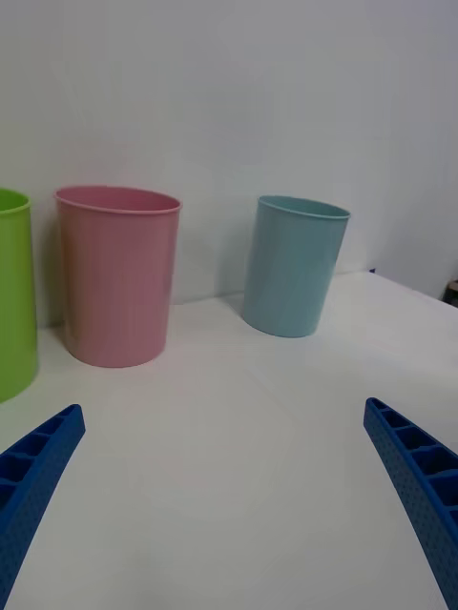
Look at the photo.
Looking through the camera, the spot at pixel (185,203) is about 64.9 cm away.
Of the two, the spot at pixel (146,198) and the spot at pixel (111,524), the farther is the spot at pixel (146,198).
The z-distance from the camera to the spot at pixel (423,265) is 123.6 cm.
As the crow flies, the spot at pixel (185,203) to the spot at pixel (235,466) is 44.1 cm.
